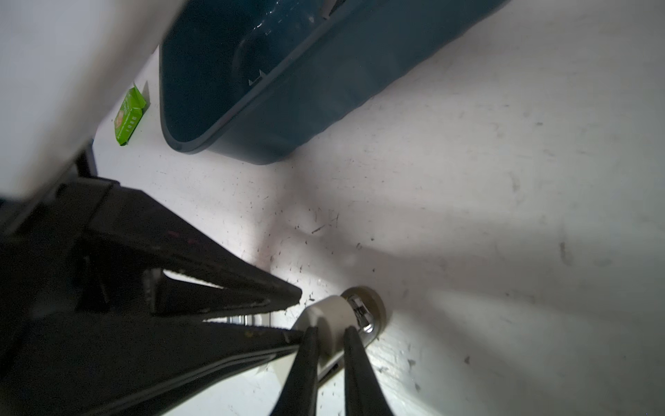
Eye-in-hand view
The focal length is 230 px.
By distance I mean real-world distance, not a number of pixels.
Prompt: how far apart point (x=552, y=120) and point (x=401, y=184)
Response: 0.07 m.

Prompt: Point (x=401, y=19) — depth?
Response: 0.10 m.

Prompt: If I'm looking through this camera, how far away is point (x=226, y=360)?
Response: 0.07 m.

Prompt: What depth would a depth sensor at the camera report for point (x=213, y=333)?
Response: 0.07 m.

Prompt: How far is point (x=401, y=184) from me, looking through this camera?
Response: 0.13 m.

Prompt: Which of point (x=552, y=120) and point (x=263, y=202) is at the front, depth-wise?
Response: Point (x=552, y=120).

